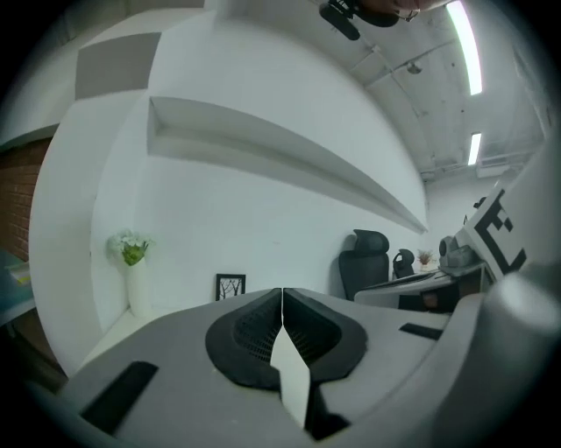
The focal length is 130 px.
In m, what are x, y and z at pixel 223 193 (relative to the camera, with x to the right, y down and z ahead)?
(-0.224, -0.114, 0.484)

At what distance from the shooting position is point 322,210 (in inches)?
28.46

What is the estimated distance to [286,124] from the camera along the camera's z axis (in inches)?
17.61

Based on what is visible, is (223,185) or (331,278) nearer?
(223,185)

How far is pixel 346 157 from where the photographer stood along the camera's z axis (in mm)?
620

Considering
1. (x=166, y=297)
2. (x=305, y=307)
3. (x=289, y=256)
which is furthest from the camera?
(x=289, y=256)

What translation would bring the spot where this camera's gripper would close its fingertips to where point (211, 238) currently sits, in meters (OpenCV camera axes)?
(-0.266, 0.004, 0.343)

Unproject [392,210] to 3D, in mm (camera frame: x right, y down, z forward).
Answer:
(1326, -152, 1315)

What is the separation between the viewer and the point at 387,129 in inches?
47.72

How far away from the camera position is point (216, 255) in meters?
0.454

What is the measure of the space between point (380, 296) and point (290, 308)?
0.088 metres

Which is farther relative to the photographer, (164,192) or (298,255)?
(298,255)

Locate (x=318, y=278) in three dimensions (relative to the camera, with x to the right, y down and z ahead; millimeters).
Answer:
(202, 306, 680)

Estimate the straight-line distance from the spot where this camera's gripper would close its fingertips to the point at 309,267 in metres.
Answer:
0.591

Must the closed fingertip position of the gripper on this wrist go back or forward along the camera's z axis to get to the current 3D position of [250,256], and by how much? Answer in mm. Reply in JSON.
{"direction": "forward", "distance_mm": 407}

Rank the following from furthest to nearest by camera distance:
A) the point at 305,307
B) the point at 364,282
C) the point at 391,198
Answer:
the point at 391,198 > the point at 364,282 > the point at 305,307

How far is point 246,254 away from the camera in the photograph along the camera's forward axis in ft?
1.674

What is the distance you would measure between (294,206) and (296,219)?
0.200 feet

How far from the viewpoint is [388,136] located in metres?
1.203

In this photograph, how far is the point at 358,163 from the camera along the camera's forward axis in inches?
26.76

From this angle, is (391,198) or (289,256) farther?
(391,198)

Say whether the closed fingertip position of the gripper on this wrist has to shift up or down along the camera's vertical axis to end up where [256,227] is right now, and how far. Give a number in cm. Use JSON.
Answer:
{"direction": "up", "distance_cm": 3.3}

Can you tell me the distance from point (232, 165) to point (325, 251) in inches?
25.17

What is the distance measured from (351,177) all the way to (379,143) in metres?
0.635

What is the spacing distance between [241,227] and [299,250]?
0.297 m

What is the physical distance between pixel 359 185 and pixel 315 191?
44.1 centimetres

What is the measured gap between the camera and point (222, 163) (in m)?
0.484
